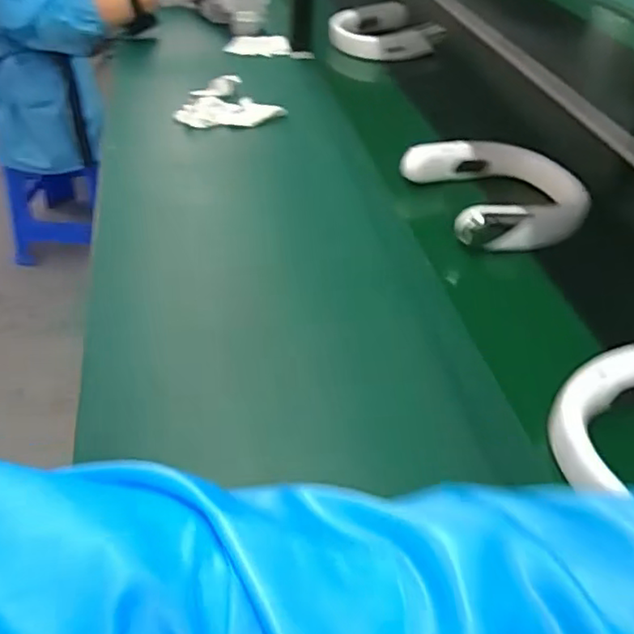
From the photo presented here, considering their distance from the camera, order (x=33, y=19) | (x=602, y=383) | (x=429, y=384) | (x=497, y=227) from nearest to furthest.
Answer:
(x=602, y=383)
(x=429, y=384)
(x=497, y=227)
(x=33, y=19)

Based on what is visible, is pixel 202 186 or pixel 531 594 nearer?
pixel 531 594

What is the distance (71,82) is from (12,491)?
57.15 inches

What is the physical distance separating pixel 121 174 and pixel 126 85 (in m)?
0.819

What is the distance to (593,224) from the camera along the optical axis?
1410mm

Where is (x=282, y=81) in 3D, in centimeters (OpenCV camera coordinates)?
(-6.6, -45.9, 115.5)

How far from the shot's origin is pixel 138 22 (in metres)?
1.182

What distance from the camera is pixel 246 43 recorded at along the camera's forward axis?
123.2 cm

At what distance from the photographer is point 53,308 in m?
1.748

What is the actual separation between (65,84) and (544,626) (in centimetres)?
152.4

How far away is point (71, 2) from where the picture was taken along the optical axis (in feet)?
3.664

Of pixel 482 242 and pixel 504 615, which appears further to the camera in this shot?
pixel 482 242

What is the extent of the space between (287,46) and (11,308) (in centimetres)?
114.3

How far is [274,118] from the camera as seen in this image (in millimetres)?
969

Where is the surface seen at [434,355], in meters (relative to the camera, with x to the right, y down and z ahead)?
(0.120, 0.039, 0.647)

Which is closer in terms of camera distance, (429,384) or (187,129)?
(429,384)

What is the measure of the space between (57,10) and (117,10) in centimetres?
11.6

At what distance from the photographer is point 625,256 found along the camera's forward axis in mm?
1382

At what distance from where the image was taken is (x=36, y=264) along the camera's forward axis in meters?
1.795

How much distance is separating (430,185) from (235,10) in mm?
667

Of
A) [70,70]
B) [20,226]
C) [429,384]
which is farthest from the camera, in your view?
[20,226]

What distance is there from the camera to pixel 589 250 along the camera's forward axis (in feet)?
4.653

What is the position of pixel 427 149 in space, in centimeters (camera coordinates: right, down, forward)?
(15.0, -23.0, 83.6)
